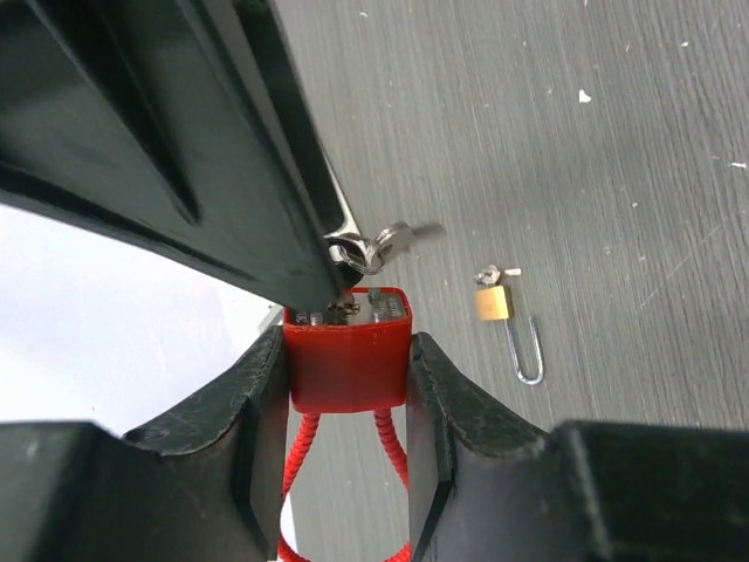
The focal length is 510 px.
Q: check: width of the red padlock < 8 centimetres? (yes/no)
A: Yes
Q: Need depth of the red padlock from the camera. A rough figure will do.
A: 13 centimetres
